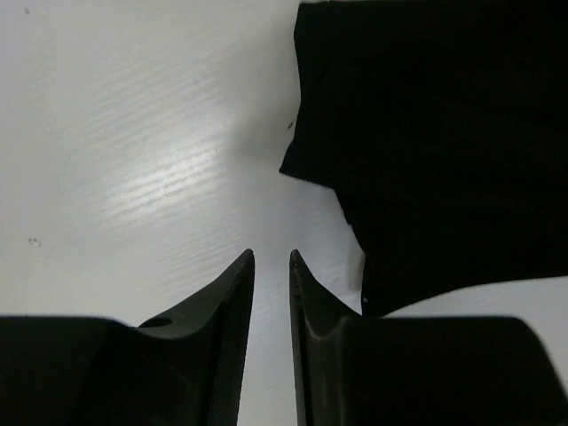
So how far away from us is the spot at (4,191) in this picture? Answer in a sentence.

The range from the camera to the spot at (4,191) is 19.8 centimeters.

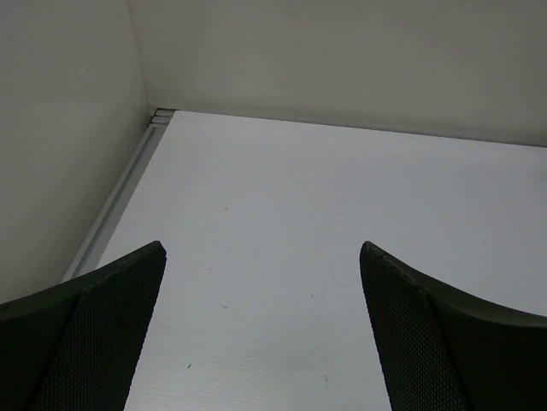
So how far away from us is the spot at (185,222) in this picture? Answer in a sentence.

The range from the camera to the spot at (185,222) is 50.5 centimeters.

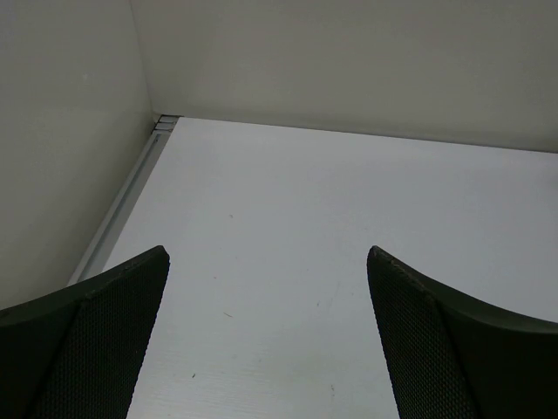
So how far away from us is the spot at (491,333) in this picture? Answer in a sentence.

The range from the camera to the spot at (491,333) is 6.1 centimeters.

